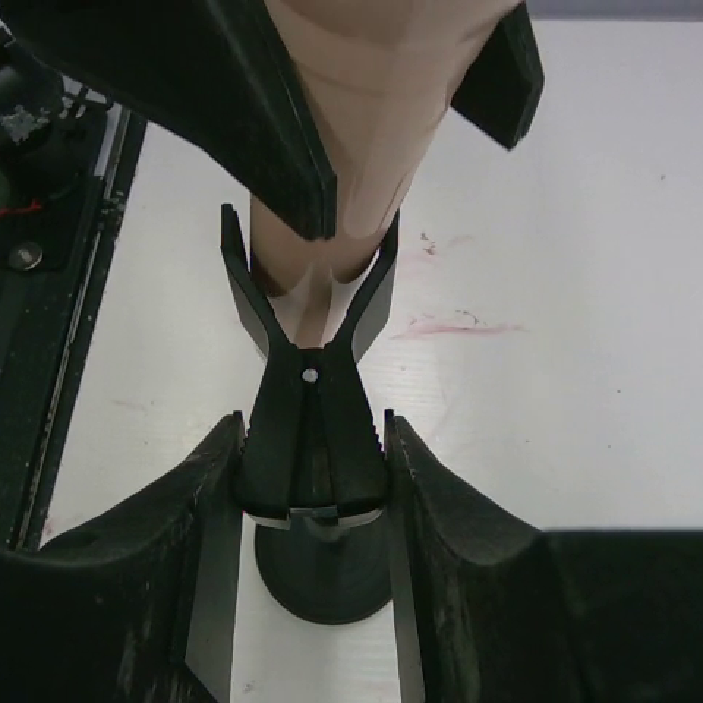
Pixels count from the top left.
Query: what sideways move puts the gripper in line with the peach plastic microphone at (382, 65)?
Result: Right 11 mm.
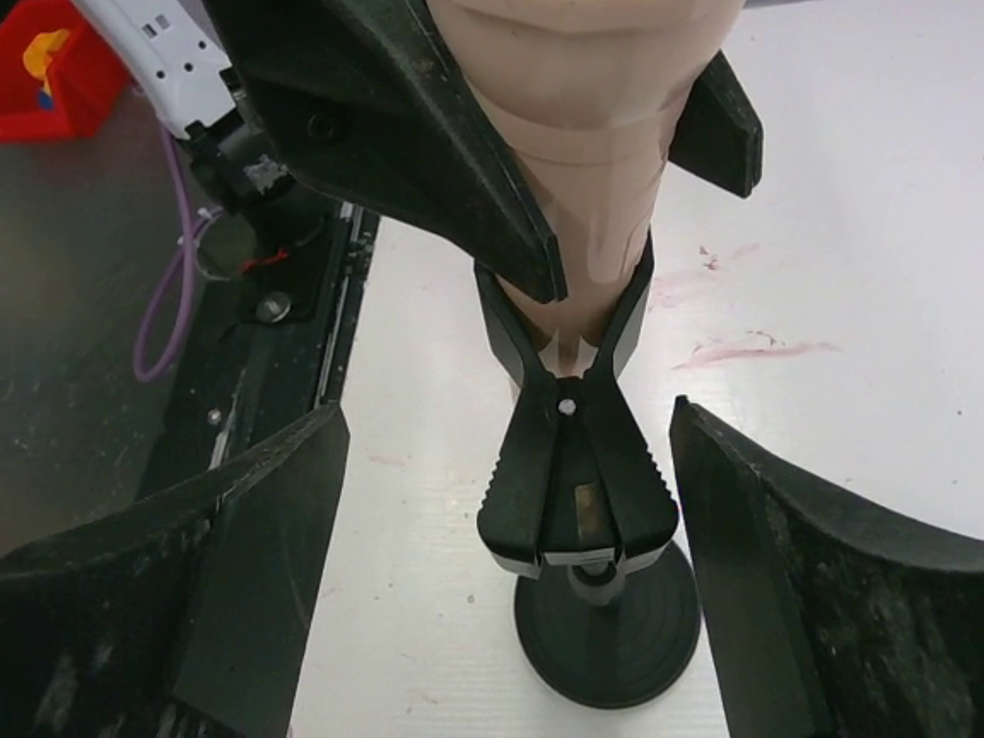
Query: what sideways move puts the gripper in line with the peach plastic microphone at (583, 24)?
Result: Right 11 mm.
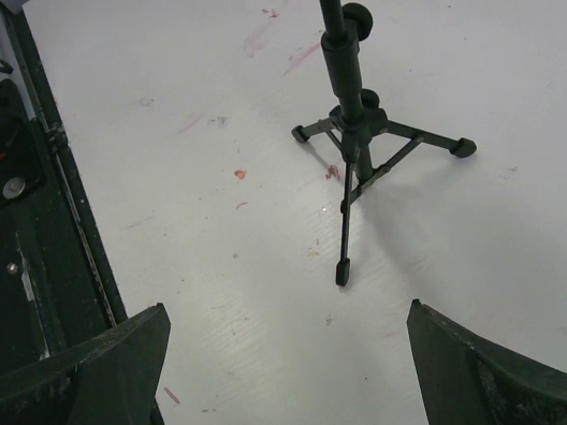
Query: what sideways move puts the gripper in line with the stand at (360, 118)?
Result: Right 45 mm.
